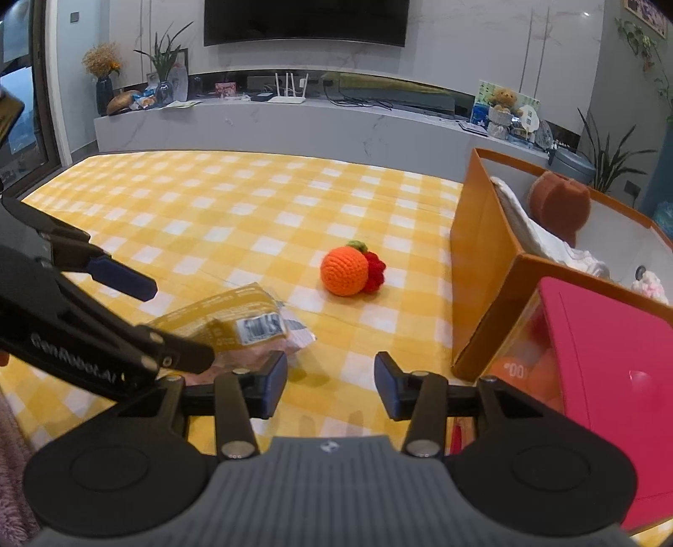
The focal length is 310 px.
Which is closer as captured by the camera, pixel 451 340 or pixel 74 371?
pixel 74 371

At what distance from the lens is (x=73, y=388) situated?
6.60 inches

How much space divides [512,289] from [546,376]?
6.4 cm

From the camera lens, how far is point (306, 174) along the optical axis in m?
0.47

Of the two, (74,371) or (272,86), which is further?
(272,86)

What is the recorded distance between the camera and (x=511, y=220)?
0.612 ft

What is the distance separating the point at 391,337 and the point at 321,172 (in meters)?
0.32

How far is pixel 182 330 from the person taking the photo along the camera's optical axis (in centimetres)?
17.5

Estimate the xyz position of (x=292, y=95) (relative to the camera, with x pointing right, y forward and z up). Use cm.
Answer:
(-25.4, 161.7, 103.7)

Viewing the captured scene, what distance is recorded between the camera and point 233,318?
0.609ft

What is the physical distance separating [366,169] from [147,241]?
35.2 cm

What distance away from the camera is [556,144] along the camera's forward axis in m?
1.34

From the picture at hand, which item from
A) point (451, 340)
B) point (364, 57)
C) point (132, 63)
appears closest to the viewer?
point (451, 340)

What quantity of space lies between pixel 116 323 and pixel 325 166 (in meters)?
0.44

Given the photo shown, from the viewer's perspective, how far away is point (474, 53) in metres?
1.28

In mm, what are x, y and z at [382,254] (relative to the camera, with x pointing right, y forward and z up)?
(47, 323, 20)

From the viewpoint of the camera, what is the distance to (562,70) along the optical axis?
115.6cm

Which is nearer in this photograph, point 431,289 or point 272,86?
point 431,289

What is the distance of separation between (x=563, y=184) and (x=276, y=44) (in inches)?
72.98

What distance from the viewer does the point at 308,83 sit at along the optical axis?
1611mm

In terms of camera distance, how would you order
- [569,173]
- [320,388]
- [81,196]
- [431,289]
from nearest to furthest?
[320,388]
[431,289]
[81,196]
[569,173]

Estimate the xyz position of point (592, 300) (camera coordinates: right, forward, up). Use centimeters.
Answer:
(12.4, 11.6, -1.2)

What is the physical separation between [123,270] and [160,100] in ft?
7.03
